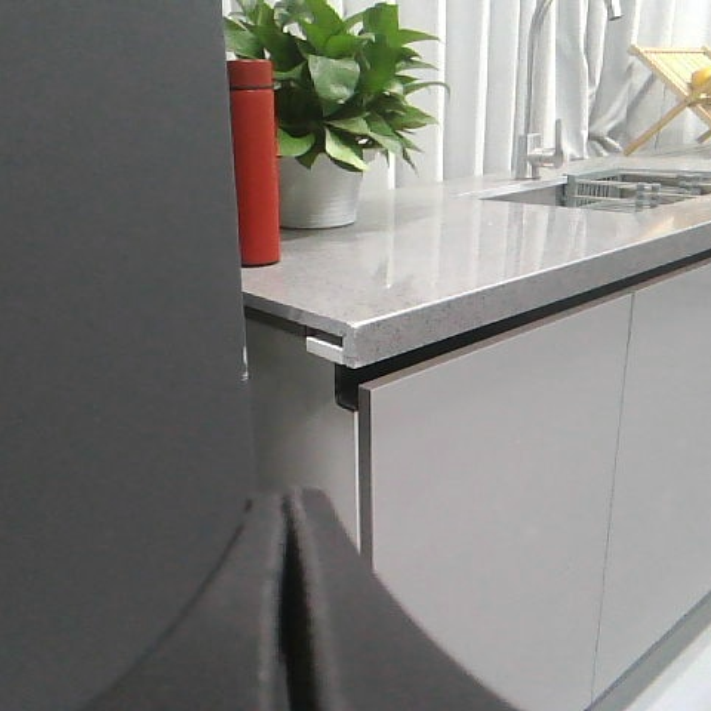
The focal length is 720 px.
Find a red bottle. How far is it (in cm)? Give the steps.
Position in the image: (251, 74)
Edge pixels: (249, 59), (261, 264)
Span in the image = √((261 − 249)² + (264 − 59)²) = 205 px
Physical span ≈ 23.7 cm
Distance from the camera = focal length × physical span / span in the image = 720 × 23.7 / 205 = 83.2 cm
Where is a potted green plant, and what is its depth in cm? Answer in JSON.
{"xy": [344, 70], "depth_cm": 99.1}
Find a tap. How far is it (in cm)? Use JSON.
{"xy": [528, 156], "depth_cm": 162.8}
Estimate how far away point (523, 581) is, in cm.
93.0
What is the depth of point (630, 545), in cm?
108.7
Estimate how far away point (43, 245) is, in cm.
44.1
